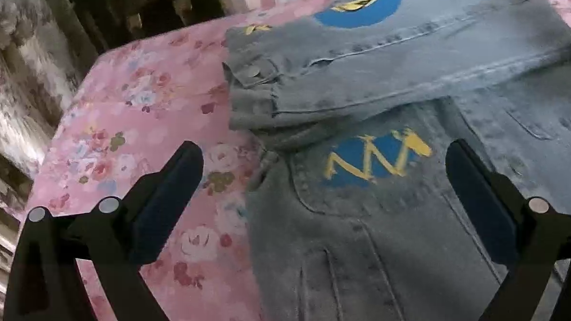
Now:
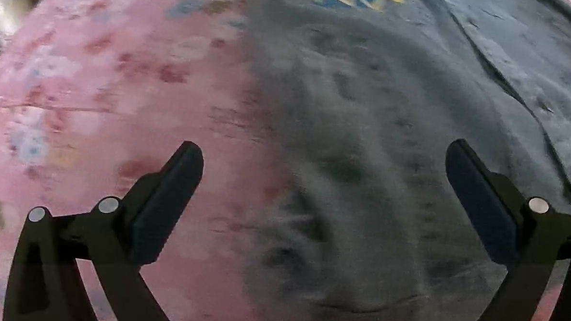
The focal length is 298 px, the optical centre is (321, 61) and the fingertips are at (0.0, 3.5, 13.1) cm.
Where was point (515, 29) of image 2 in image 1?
[566, 150]
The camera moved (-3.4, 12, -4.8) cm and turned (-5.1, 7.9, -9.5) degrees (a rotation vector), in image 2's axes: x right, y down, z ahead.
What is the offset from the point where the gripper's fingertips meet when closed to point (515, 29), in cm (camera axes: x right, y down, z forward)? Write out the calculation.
In image 1: (566, 150)
Lens distortion: too large to triangulate
Depth ≈ 25.4 cm
Right of the camera ≈ 19.6 cm
Down from the camera ≈ -3.3 cm
From the fingertips = (right, down, depth) - fingertips = (19.6, -3.3, 25.4) - (0.0, 3.5, 13.1) = (19.6, -6.8, 12.3) cm
Between the fingers? no
